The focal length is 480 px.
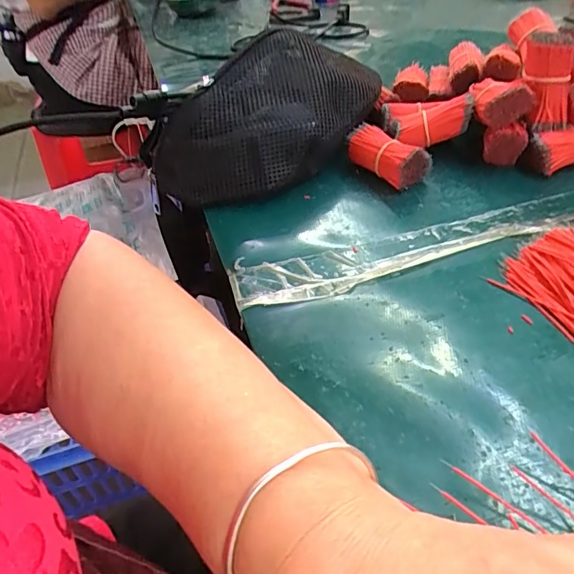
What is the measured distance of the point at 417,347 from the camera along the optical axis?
28.4cm

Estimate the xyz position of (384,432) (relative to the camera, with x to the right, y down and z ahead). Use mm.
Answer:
(50, 75, 246)

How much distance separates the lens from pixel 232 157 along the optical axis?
407mm

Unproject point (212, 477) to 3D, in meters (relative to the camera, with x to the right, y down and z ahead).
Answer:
(-0.029, 0.073, 0.183)

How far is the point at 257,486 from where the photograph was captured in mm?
174

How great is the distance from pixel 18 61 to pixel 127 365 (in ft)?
4.483

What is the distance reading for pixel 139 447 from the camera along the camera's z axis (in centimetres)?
20.8

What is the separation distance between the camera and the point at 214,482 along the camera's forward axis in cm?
18.1

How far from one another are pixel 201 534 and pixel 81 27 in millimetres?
1241

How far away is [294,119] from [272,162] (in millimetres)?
41

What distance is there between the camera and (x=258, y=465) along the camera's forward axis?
0.179m

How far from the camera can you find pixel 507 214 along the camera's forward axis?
0.375 m

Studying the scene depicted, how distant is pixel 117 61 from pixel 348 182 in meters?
0.919

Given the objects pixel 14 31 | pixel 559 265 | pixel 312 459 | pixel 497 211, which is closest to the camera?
pixel 312 459

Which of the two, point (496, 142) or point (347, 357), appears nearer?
point (347, 357)

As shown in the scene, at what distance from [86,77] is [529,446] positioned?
128.4cm

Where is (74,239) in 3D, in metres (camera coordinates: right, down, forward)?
(-0.115, -0.026, 0.258)

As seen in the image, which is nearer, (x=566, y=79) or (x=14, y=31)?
(x=566, y=79)

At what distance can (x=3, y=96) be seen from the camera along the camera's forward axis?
2.136 meters

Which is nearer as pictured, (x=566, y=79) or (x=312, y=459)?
(x=312, y=459)

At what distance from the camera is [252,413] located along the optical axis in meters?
0.198

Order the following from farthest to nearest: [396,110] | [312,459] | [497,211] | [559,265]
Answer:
[396,110] → [497,211] → [559,265] → [312,459]

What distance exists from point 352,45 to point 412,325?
59.8cm
